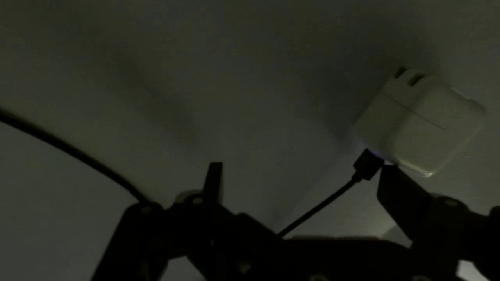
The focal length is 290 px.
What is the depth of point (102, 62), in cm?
13.8
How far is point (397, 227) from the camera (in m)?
0.222
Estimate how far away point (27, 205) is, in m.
0.170
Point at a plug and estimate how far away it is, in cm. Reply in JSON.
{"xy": [425, 125], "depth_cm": 13.7}
